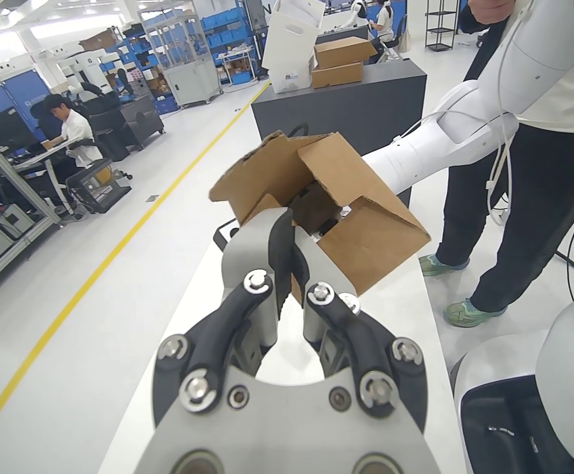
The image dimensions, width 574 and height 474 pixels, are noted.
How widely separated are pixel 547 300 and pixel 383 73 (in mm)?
1287

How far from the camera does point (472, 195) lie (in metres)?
0.801

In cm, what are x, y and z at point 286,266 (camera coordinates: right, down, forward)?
(0.0, 1.4, 11.6)

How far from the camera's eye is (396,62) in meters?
1.094

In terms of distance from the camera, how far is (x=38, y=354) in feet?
4.601

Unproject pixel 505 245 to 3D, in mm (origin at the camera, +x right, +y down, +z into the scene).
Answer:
(743, 30, 770)

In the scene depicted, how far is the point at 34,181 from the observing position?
7.691ft

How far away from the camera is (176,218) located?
215.6 centimetres

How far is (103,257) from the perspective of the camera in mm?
1961

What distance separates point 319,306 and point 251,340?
0.028 meters

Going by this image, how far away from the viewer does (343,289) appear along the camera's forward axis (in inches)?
3.64

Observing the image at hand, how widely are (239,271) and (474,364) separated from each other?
0.901 m

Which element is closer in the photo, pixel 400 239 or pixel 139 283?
pixel 400 239

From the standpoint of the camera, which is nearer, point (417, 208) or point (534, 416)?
point (534, 416)

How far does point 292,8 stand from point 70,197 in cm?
292.9

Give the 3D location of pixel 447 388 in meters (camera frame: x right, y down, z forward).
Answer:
(0.264, 0.249, 0.377)

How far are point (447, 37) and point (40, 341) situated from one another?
26.030ft

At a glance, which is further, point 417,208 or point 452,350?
point 417,208

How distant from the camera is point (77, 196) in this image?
2412mm

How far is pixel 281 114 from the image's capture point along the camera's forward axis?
107.4 centimetres

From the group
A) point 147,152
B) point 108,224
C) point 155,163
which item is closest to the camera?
point 108,224

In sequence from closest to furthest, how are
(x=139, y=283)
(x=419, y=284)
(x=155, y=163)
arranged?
(x=419, y=284), (x=139, y=283), (x=155, y=163)

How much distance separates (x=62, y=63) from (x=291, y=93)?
4112mm
